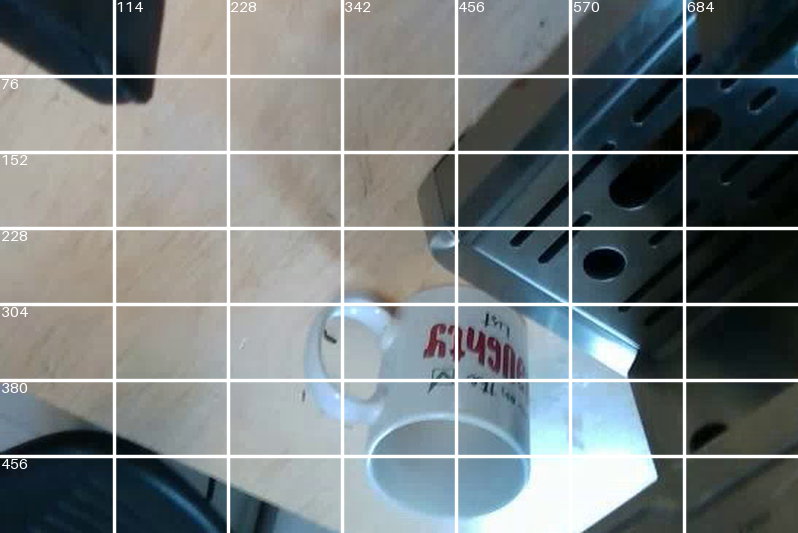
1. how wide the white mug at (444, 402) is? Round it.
0.10 m
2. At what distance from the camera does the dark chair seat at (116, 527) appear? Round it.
0.94 m
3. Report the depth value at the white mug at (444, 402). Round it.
0.41 m
